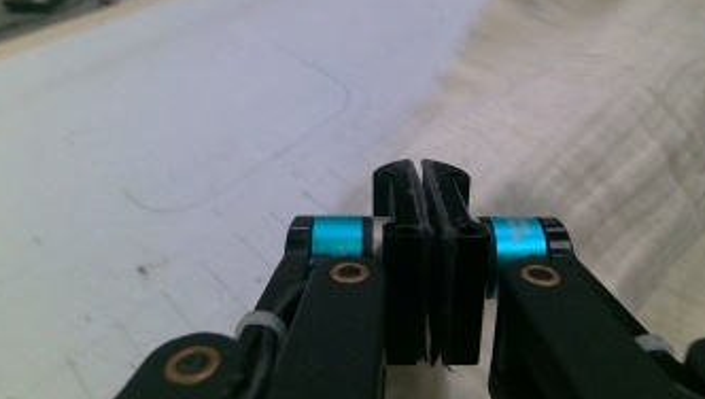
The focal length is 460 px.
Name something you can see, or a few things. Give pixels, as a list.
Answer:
- cloth (663, 83)

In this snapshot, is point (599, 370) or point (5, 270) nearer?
point (599, 370)

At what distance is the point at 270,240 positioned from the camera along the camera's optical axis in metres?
0.216

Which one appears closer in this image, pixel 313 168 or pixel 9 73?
pixel 313 168

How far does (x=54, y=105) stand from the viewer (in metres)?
0.296

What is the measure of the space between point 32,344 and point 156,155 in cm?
11.1

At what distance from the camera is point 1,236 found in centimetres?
22.4

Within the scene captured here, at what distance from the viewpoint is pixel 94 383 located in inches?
6.87

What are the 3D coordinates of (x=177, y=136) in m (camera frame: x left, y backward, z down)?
(0.101, -0.270, -0.037)

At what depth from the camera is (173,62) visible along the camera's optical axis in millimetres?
328

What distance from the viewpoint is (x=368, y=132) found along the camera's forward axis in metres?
0.267

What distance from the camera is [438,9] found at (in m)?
0.373

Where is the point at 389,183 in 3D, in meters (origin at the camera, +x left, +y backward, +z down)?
(-0.008, -0.101, -0.004)

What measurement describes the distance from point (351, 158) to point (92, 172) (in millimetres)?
139

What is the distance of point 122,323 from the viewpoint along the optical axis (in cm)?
19.0

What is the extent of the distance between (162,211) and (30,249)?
58mm

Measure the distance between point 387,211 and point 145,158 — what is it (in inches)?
7.77

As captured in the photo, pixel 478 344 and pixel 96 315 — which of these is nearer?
pixel 478 344
